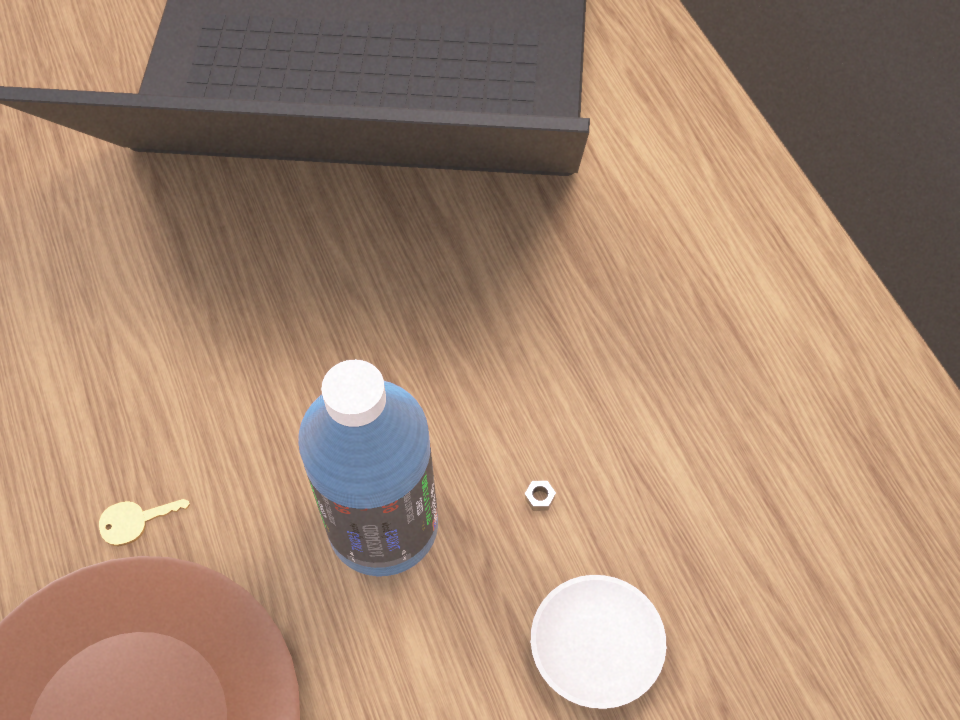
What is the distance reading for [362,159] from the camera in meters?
0.826

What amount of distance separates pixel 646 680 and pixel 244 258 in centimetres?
39.4

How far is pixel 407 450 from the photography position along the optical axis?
1.907ft

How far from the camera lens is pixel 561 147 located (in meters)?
0.691

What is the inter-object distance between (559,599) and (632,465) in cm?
10.3

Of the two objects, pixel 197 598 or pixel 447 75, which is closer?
pixel 197 598

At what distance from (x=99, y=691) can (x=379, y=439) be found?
0.771 feet

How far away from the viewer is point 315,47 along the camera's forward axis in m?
0.886

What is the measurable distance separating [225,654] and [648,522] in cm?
26.1

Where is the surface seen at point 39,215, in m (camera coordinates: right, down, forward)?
(-0.316, -0.104, 0.822)

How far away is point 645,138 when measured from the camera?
33.57 inches

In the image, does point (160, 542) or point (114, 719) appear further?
point (160, 542)

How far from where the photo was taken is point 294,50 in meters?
0.884

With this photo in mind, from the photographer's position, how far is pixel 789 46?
3.379 feet

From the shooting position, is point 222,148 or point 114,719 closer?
point 114,719

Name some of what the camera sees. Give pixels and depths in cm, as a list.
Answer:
- key [132, 520]: 70.0 cm
- bowl [598, 641]: 65.8 cm

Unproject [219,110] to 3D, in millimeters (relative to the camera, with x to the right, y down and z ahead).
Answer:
(-144, -138, 633)

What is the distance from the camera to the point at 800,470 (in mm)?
715
